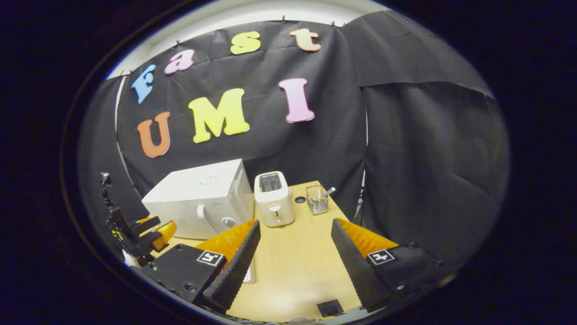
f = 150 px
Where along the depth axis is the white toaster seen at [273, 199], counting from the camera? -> 0.467 m
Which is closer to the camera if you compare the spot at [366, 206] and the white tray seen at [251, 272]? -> the white tray seen at [251, 272]
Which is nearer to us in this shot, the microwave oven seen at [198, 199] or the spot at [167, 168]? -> the microwave oven seen at [198, 199]
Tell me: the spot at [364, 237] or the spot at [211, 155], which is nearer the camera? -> the spot at [364, 237]
